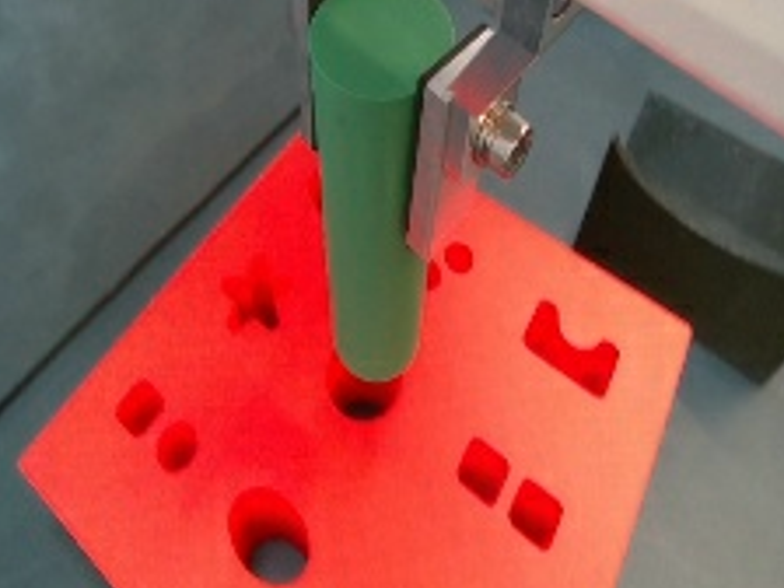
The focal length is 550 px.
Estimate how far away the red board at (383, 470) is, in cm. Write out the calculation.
True size ~ 24.5 cm
Edges: (88, 378), (626, 547)
Size in pixels = sqrt((626 - 88)**2 + (547 - 378)**2) = 564 px
Depth = focal length * true size / size in pixels = 550 * 24.5 / 564 = 23.9 cm
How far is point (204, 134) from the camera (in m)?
0.375
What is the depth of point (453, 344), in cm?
26.7
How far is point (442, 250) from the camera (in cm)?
29.4
